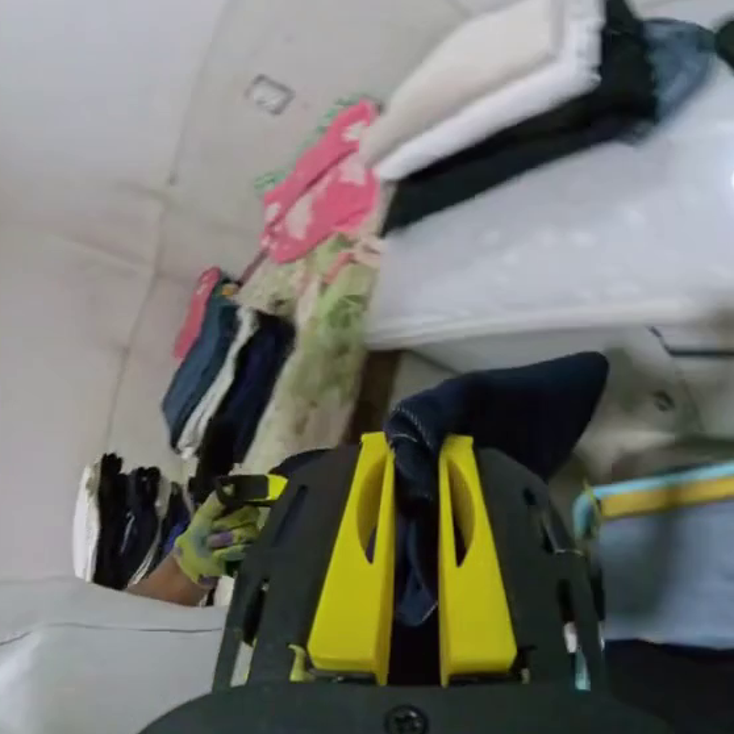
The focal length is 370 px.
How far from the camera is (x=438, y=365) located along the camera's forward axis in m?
0.58

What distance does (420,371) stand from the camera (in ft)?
1.84

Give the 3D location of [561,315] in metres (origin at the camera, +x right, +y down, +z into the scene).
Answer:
(0.155, -0.047, 0.275)

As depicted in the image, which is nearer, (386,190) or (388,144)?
(388,144)

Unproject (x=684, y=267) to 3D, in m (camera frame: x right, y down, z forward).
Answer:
(0.207, -0.078, 0.189)

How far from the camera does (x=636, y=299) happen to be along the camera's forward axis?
0.718 ft

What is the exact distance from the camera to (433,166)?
40.8 centimetres

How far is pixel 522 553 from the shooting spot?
0.07 meters

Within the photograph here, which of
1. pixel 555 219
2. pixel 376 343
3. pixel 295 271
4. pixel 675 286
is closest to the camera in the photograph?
pixel 675 286

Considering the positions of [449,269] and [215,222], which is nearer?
[449,269]

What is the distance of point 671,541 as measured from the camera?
0.34 m

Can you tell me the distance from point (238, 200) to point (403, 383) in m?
0.81

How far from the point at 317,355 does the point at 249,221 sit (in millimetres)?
765

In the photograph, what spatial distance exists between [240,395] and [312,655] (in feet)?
2.03

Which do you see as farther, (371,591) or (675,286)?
(675,286)

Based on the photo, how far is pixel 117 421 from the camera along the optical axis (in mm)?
1345

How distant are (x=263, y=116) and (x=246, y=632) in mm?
885

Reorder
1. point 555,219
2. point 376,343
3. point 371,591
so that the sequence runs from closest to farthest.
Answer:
1. point 371,591
2. point 555,219
3. point 376,343

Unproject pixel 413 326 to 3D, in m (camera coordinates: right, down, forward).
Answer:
(0.051, -0.045, 0.412)

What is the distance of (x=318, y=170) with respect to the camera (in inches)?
26.91

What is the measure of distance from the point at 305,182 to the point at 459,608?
80.9 cm

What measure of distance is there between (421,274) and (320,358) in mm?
200

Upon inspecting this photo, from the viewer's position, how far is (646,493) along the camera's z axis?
0.39m
